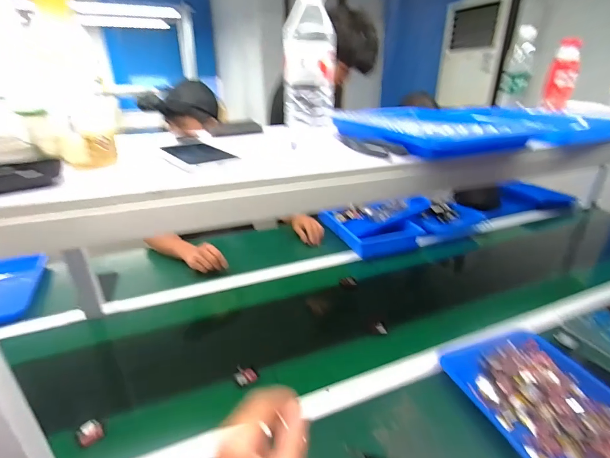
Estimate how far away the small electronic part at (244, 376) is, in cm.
64.3
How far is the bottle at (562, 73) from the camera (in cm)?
96.4
